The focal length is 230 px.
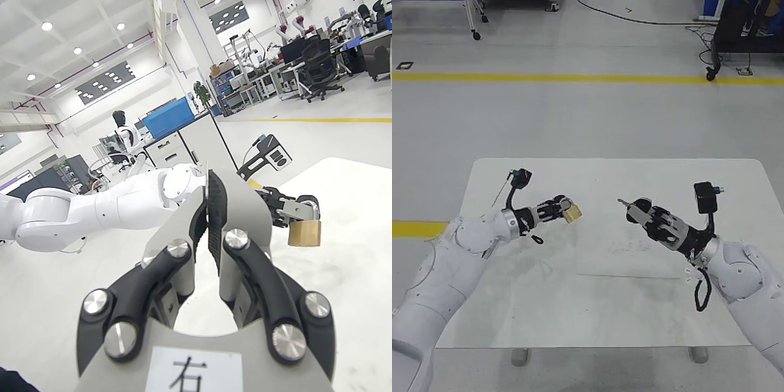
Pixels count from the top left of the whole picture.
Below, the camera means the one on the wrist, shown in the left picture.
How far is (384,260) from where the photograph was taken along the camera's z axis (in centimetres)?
32.8

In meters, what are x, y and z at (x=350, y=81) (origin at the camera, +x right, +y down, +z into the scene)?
(3.008, -2.207, 4.157)

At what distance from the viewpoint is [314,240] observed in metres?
0.301

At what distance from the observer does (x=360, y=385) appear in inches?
9.01

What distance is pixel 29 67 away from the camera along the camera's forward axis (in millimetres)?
4993

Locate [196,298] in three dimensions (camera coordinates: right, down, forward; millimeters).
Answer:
(6, 209, 477)

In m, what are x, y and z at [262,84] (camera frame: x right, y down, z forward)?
(1.960, -3.192, 6.319)

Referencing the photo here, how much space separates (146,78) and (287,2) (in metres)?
4.610

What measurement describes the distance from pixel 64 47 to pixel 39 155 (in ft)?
9.519

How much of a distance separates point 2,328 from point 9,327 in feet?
0.496

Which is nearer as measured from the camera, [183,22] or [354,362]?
[354,362]

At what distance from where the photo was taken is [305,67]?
4.281 metres

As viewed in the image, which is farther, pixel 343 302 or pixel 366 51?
pixel 366 51

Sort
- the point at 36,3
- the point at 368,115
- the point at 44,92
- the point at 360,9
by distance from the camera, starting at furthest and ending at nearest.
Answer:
the point at 44,92 → the point at 36,3 → the point at 360,9 → the point at 368,115

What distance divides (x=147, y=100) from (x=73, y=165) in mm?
2852

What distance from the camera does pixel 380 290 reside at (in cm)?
29.7

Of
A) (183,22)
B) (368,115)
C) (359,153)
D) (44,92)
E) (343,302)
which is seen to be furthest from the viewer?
(44,92)

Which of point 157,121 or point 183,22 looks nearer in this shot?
point 157,121

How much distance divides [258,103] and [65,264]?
21.063ft

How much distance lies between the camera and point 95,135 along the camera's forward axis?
6535 mm

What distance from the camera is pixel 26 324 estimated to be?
230.1cm

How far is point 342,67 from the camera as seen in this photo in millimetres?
4719

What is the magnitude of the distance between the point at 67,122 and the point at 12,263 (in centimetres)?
389.0
